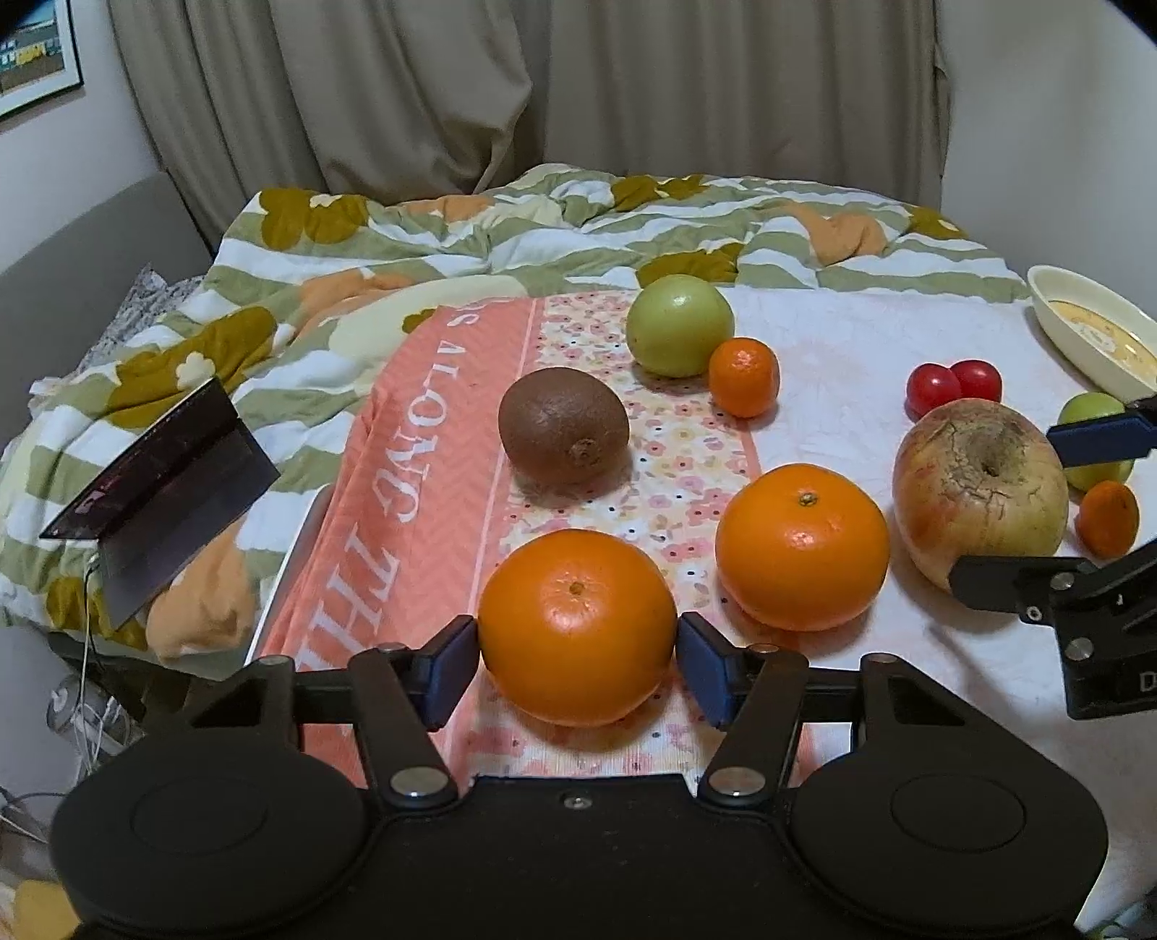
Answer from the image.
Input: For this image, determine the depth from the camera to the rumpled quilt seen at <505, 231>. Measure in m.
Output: 0.839 m
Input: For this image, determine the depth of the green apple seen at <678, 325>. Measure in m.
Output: 0.243 m
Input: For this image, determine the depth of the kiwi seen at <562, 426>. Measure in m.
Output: 0.203 m
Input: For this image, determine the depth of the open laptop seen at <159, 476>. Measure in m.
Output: 0.562 m
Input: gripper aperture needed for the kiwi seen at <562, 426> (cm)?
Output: 5.2 cm
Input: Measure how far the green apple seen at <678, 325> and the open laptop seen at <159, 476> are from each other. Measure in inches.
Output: 27.1 in
